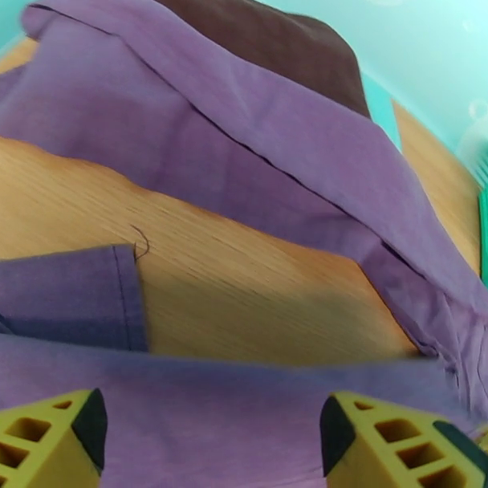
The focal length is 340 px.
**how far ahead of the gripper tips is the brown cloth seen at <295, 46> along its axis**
11.6 inches.

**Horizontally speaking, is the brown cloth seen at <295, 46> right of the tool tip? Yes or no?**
Yes.

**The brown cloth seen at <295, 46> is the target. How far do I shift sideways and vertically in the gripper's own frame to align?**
3.2 inches to the right / 5.2 inches up.

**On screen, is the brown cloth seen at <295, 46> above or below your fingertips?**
Above.

